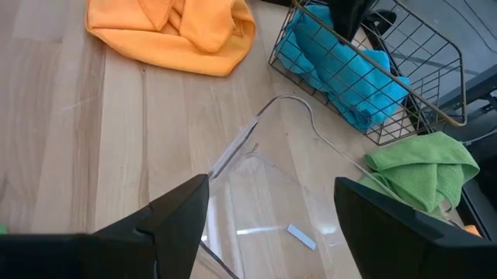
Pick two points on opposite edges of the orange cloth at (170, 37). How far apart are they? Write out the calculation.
Actual size ~ 22.9 cm
Opposite edges: (99, 37), (253, 37)
Apparent size = 253 - 99 = 154 px
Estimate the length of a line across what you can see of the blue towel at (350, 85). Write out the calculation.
Actual size ~ 21.0 cm
Opposite edges: (285, 35), (389, 115)
Apparent size = sqrt((389 - 285)**2 + (115 - 35)**2) = 131 px
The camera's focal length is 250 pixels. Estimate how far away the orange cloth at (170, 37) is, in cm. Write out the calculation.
Depth = focal length * actual size / apparent size = 250 * 22.9 / 154 = 37.2 cm
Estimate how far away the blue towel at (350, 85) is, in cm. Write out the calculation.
Depth = focal length * actual size / apparent size = 250 * 21.0 / 131 = 40.1 cm
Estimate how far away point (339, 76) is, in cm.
37.7
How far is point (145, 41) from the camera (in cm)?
32.0
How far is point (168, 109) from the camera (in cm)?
31.1
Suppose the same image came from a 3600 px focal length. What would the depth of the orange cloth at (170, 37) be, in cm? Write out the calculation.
Depth = focal length * actual size / apparent size = 3600 * 22.9 / 154 = 535.3 cm
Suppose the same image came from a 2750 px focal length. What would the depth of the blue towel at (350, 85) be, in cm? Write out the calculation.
Depth = focal length * actual size / apparent size = 2750 * 21.0 / 131 = 440.8 cm
